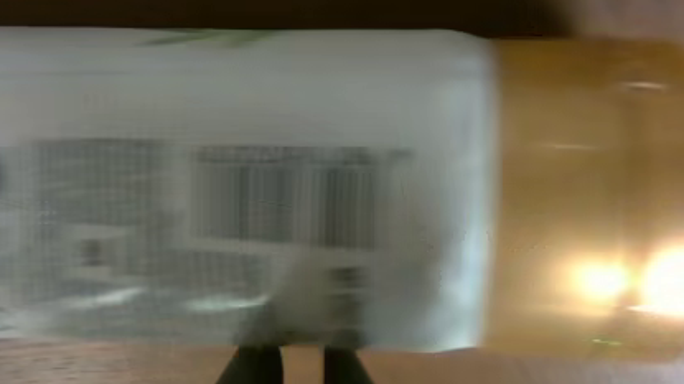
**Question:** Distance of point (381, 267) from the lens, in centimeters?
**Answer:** 8.4

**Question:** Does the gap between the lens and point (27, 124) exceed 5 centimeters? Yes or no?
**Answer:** yes

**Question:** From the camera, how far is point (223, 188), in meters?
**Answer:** 0.081

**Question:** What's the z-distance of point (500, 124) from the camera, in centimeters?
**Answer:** 7.9

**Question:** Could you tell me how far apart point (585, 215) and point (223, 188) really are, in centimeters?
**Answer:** 5.3

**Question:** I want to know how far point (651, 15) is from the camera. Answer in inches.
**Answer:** 4.0

